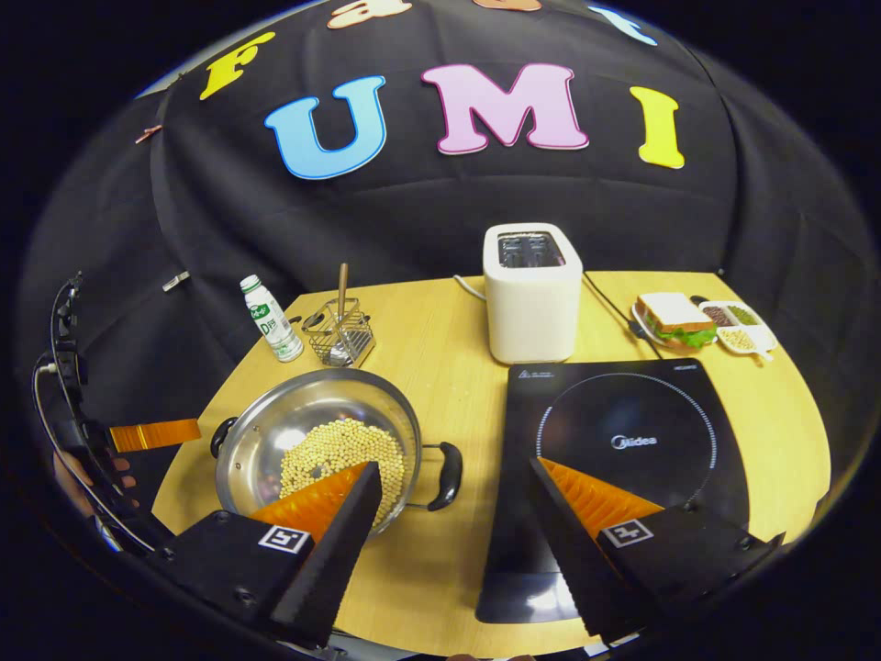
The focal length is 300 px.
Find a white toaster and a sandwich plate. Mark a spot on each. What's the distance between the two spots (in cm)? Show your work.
White toaster: at (531, 292), depth ≈ 35.0 cm
Sandwich plate: at (674, 319), depth ≈ 38.4 cm
Gap in the image plane ≈ 26.8 cm
Depth gap = 38.4 - 35.0 = 3.4 cm
Distance = √(gap in the image plane² + depth gap²) = √(26.8² + 3.4²) = 27.0 cm
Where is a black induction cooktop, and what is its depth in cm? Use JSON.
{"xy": [623, 450], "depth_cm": 24.4}
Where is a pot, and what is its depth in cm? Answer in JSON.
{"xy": [293, 405], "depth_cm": 38.2}
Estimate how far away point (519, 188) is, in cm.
61.3
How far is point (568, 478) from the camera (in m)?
0.119
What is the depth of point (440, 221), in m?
0.685
